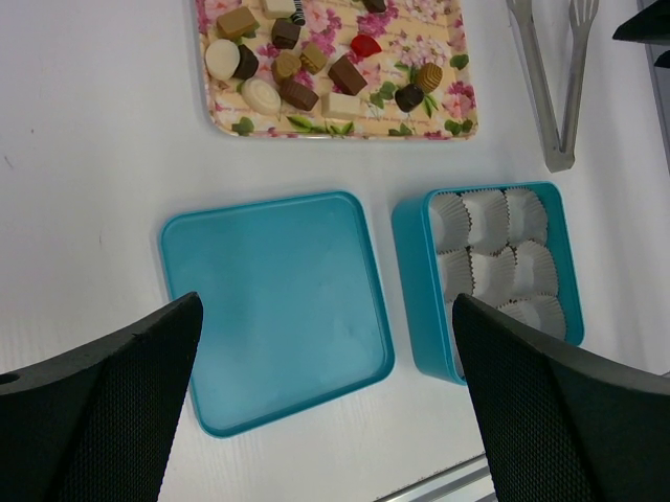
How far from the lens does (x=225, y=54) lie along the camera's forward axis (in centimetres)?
35.0

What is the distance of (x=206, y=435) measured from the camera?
1.084ft

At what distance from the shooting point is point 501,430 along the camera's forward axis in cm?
10.9

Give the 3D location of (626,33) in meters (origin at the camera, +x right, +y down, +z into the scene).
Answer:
(0.299, -0.226, 0.419)

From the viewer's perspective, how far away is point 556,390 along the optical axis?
82 mm

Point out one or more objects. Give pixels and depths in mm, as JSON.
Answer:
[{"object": "lid", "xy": [277, 303], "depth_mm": 365}]

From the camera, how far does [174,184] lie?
0.340 m

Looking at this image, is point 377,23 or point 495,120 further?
point 495,120

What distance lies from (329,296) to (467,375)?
10.05 inches

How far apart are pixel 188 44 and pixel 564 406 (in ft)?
1.275

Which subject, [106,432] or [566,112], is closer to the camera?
[106,432]

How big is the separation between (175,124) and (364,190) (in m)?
0.184

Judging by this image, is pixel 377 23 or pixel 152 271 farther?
pixel 377 23

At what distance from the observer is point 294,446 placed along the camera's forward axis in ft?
1.178

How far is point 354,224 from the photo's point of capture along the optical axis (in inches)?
15.88

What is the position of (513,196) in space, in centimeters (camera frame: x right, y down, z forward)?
(19.7, -6.4, 45.5)

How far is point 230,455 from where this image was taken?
337mm

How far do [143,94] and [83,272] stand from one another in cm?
15.2
